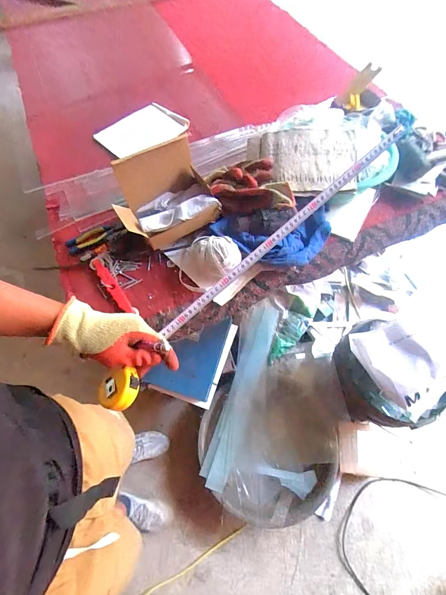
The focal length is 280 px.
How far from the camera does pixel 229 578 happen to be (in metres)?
1.076

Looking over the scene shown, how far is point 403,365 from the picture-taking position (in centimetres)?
88.0

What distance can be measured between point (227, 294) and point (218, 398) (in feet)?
2.229

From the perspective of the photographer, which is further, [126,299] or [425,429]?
[425,429]

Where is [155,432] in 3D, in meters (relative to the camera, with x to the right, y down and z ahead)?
(-0.300, 0.597, 1.257)

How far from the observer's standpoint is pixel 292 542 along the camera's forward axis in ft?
3.735

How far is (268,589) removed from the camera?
107.3 centimetres

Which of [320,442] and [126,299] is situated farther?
[320,442]

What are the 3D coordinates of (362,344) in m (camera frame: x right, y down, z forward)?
(0.444, 0.148, 0.906)

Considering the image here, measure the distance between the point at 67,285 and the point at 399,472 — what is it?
1536 millimetres

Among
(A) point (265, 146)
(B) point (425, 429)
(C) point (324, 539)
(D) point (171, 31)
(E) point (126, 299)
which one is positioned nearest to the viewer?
(E) point (126, 299)

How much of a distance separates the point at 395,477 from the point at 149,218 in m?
1.461

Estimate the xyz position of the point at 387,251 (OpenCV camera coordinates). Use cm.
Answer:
(99.9, -27.7, 173.4)

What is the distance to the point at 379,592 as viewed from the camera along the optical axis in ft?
3.556

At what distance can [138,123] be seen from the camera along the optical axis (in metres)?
0.987

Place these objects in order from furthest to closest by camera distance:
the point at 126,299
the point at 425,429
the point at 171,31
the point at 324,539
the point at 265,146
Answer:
the point at 171,31, the point at 425,429, the point at 324,539, the point at 265,146, the point at 126,299

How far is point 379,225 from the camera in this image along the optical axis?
77.4cm

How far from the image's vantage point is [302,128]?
718 mm

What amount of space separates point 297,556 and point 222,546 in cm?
29.8

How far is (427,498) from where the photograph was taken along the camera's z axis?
120.3 cm

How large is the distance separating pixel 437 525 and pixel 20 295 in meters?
1.682

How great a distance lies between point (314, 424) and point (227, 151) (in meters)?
1.091

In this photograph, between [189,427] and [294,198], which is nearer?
[294,198]
